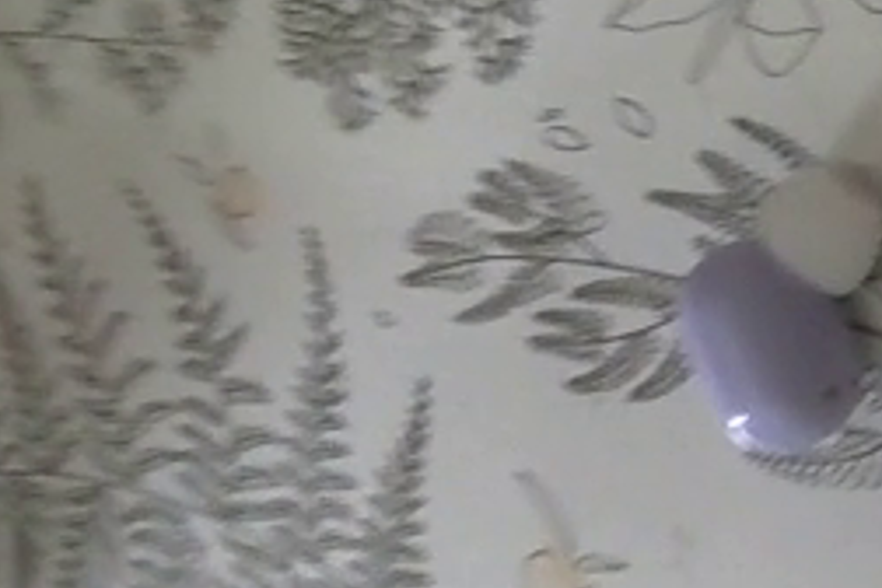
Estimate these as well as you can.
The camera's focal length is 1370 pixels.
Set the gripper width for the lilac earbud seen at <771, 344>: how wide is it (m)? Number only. 0.016
